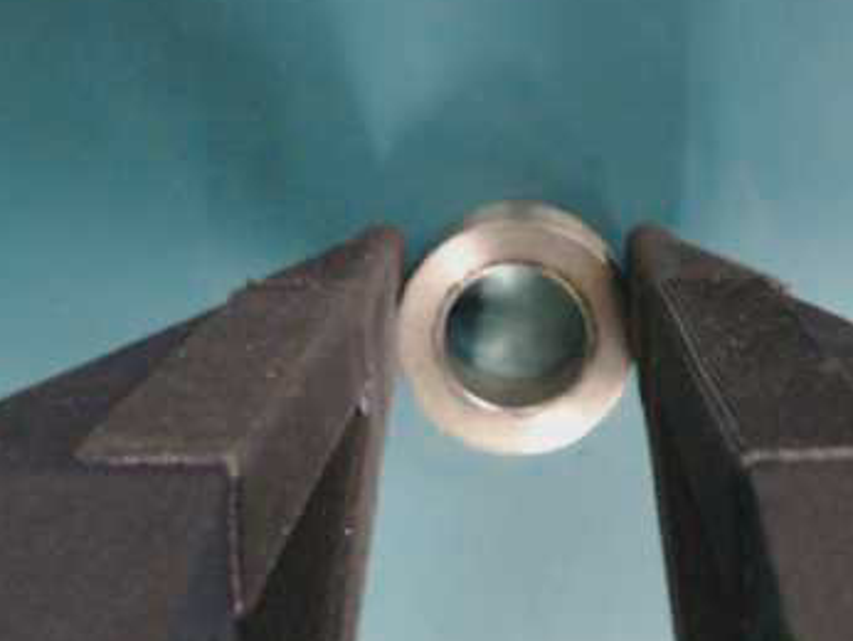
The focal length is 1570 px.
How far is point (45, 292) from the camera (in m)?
0.166
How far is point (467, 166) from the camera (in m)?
0.164
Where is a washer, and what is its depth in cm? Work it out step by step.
Pixel: (514, 329)
Edges: (502, 204), (525, 452)
Size in pixels = sqrt((525 - 502)^2 + (452 - 204)^2) = 249 px
Physical size ≈ 2.6 cm
Distance = focal length * physical size / size in pixels = 1570 * 2.6 / 249 = 16.4 cm
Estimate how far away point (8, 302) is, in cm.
16.6
